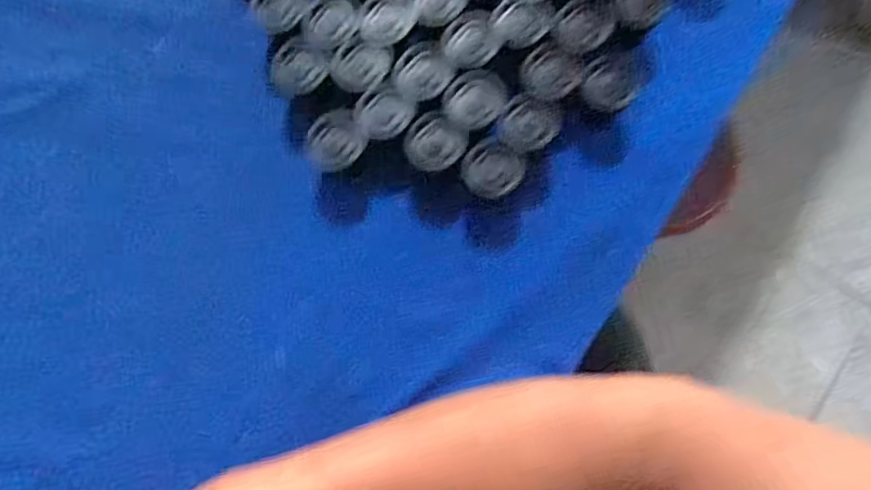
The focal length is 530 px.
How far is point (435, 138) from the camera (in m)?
0.326
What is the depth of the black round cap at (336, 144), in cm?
33.5
